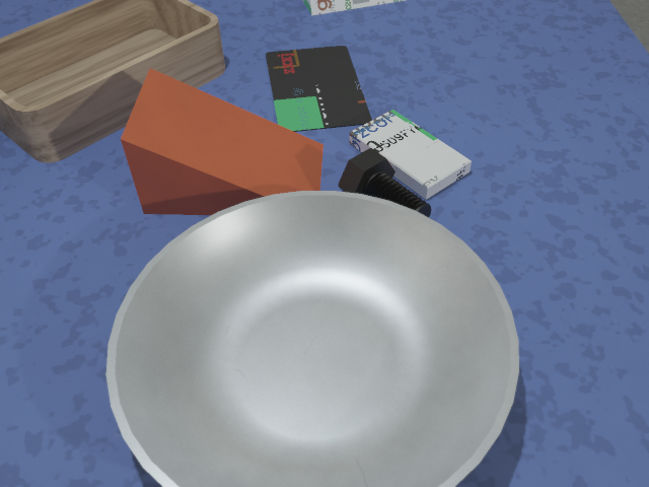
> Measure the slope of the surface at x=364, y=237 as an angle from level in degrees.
42 deg
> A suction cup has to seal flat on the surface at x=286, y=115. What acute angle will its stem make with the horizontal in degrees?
90 deg
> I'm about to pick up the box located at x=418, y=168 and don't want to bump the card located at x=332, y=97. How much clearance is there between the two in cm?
0.7 cm
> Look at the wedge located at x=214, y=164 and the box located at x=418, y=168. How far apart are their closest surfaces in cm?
1.4 cm
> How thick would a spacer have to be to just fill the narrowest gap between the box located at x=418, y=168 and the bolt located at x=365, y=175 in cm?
0.8 cm
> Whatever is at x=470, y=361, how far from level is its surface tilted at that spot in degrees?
40 deg
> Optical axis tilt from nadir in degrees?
43 deg
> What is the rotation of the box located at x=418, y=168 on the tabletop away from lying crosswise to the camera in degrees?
51 deg
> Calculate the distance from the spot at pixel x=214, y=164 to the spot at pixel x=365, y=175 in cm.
7.2 cm
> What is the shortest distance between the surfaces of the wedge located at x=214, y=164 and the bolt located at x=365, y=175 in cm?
1.4 cm
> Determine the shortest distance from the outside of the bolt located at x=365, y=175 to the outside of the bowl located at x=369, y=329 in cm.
1.3 cm
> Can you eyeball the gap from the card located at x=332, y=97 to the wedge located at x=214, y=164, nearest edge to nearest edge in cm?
1.0 cm
